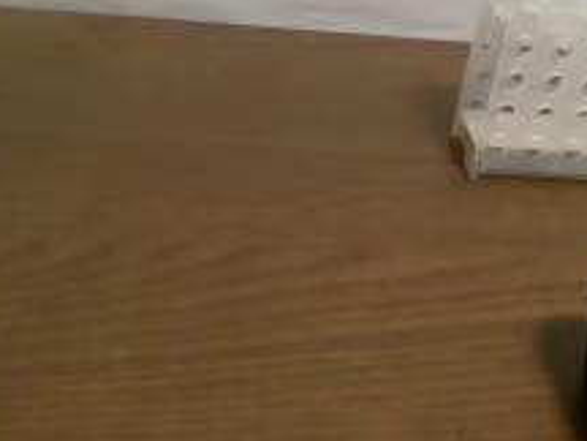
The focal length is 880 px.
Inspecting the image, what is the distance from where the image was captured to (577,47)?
45.2 cm

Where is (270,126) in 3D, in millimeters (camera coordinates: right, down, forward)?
(-13, -55, 508)

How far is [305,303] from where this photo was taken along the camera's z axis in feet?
1.267

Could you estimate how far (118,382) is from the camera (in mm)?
337

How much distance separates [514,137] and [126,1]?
0.297 m

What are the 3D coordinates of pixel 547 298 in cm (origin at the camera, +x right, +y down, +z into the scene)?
(11.8, 3.5, 40.8)

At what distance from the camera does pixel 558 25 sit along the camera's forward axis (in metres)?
0.450

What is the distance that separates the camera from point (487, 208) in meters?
0.467

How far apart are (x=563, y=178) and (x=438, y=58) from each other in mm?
153

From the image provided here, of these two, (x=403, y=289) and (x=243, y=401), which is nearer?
(x=243, y=401)

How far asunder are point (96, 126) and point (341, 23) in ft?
0.743

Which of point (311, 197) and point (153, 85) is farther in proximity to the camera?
point (153, 85)

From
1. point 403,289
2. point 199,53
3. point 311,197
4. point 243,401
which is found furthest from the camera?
point 199,53

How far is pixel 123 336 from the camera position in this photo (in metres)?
0.357

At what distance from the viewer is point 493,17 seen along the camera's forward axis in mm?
469

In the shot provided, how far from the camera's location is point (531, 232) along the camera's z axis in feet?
1.482

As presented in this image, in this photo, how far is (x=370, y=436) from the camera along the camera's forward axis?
330mm

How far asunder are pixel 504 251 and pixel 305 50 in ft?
0.761

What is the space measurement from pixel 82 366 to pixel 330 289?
0.373 feet

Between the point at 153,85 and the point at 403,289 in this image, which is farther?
the point at 153,85

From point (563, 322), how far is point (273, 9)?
1.090 ft

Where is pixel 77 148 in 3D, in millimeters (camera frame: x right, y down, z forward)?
(-114, -39, 466)

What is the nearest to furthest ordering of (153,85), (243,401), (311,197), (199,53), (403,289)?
(243,401), (403,289), (311,197), (153,85), (199,53)
